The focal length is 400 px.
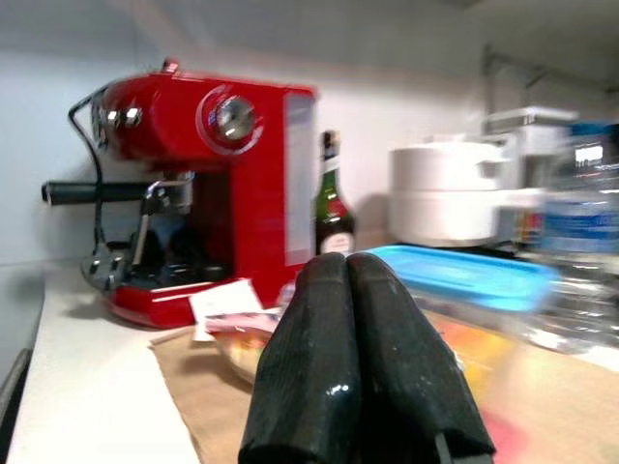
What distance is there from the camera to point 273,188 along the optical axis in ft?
1.515

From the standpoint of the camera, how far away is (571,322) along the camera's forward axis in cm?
36.3

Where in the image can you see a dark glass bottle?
[331,207]

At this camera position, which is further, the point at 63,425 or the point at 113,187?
the point at 113,187

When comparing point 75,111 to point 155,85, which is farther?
point 75,111

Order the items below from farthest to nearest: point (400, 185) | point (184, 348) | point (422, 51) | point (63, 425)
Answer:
point (422, 51), point (400, 185), point (184, 348), point (63, 425)

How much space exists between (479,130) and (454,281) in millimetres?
778

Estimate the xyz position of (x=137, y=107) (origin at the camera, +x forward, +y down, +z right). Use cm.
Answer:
(38.1, -12.0, -16.9)

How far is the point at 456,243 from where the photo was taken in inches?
25.19

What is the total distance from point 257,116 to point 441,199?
347 mm

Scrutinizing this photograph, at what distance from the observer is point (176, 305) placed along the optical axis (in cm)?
40.9

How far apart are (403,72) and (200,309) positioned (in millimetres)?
675

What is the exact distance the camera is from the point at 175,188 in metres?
0.446

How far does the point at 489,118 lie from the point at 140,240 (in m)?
0.879

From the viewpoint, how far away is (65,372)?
1.143 feet

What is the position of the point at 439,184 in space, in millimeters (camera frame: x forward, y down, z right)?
(639, -77, 206)

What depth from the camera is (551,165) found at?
0.377 meters

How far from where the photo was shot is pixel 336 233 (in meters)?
0.644
